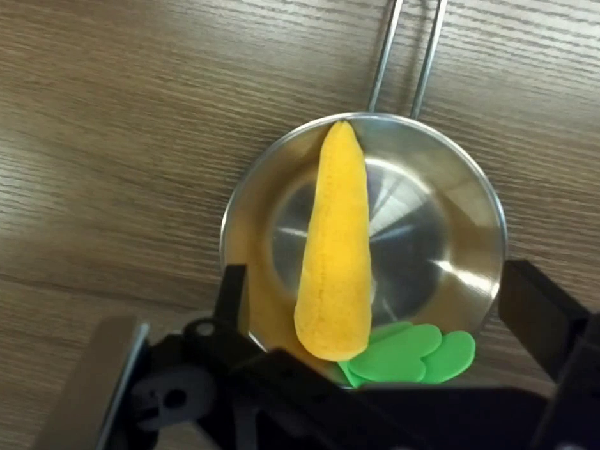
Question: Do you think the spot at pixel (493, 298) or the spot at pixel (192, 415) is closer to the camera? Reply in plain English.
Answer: The spot at pixel (192, 415) is in front.

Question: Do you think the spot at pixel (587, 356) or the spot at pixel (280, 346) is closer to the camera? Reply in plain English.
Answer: The spot at pixel (587, 356) is in front.

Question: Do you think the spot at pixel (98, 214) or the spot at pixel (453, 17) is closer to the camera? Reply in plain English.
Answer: The spot at pixel (453, 17) is in front.

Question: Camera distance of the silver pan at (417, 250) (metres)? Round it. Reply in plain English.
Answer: Somewhere near 0.25 m.

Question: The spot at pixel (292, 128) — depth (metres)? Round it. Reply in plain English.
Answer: 0.25 m from the camera.

